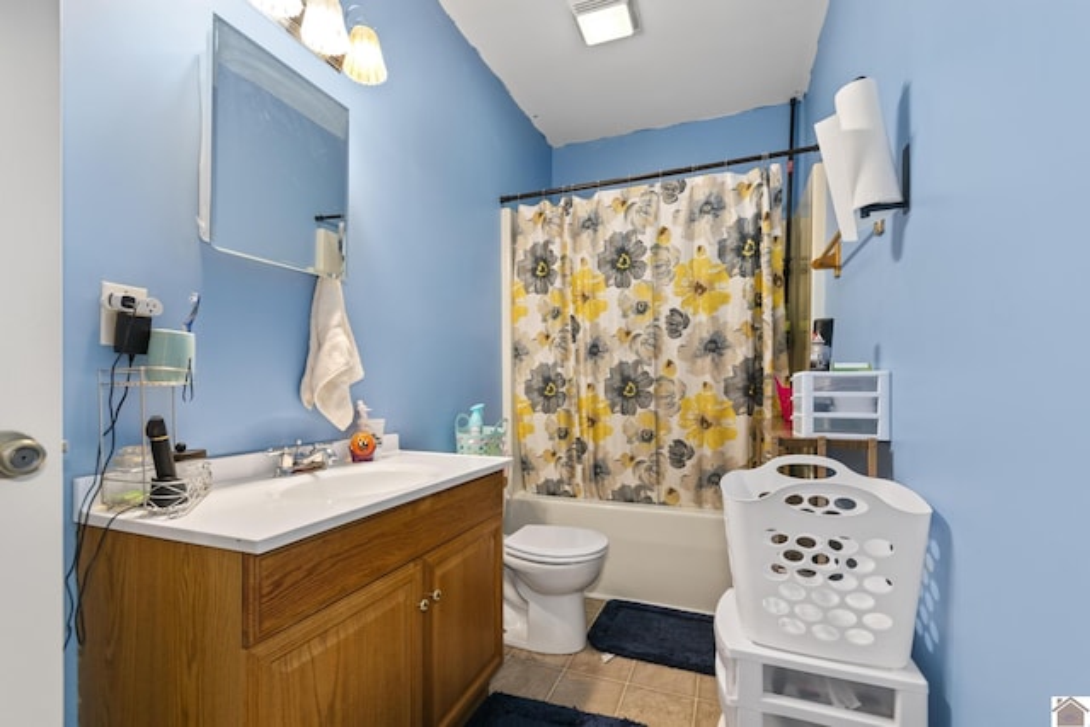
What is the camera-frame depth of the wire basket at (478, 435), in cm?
219.9
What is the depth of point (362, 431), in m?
1.606
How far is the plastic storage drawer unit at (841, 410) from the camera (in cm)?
127.1
